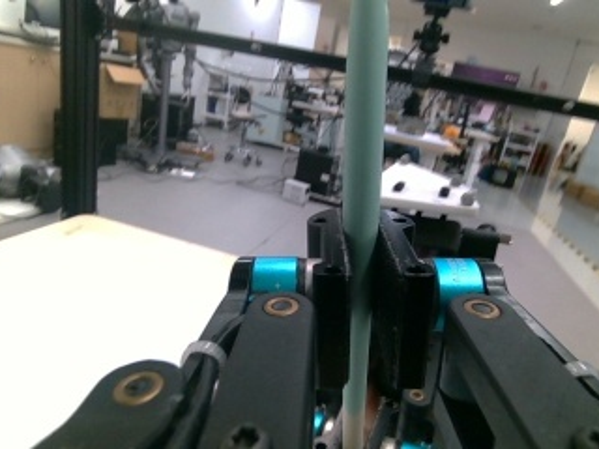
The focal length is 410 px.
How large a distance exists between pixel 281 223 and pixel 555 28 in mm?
5209

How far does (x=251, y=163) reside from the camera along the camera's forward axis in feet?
13.597

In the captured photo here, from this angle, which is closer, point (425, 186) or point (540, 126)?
point (425, 186)

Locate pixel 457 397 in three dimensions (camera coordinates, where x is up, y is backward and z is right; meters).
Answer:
(-0.030, -0.070, 0.028)

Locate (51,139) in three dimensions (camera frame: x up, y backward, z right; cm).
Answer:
(61.3, -296.1, -178.0)

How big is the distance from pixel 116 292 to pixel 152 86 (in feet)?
10.087

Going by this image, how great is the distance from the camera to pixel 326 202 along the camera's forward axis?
3.215 m

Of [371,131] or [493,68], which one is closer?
[371,131]

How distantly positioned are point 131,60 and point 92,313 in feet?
10.628

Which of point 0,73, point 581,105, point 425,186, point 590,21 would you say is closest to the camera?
point 425,186

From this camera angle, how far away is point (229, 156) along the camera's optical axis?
410.5cm

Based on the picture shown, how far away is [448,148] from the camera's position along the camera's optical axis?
2773 mm

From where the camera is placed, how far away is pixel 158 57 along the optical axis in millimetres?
3216

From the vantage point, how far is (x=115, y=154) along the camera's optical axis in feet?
10.553

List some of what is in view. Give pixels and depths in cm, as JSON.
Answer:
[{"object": "green shaft", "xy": [365, 141], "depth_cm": 8.5}]

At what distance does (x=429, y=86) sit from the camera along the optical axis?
97.4cm

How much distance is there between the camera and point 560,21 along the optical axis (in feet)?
17.333

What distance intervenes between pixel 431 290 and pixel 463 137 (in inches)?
163.61
